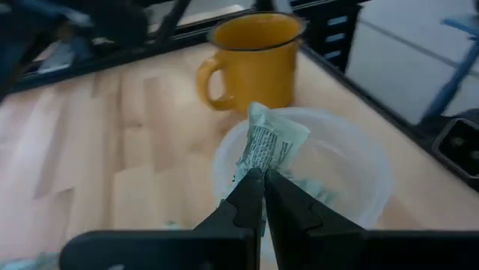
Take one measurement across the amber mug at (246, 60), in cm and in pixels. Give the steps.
Physical size: about 9.7 cm
Endpoints: (213, 55), (295, 68)
Apparent size = sqrt((295 - 213)^2 + (68 - 55)^2) = 83 px
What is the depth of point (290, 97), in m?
0.314
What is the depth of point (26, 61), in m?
0.164
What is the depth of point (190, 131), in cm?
30.9
